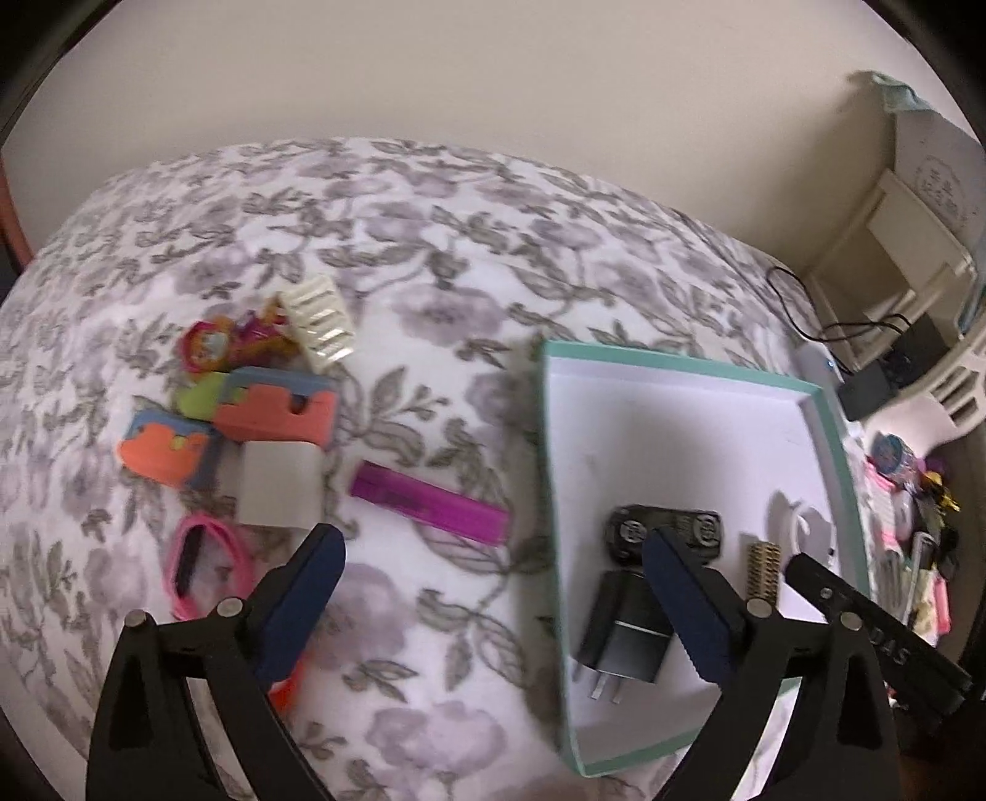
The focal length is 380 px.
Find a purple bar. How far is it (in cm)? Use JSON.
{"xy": [429, 504], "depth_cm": 18.2}
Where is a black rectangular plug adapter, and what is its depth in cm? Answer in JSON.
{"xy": [628, 635], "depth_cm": 14.6}
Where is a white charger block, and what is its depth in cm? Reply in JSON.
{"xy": [282, 490], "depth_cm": 15.4}
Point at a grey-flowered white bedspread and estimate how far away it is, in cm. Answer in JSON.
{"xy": [460, 257], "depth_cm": 27.4}
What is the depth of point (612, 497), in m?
0.206
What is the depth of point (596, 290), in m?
0.284
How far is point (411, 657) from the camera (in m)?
0.153
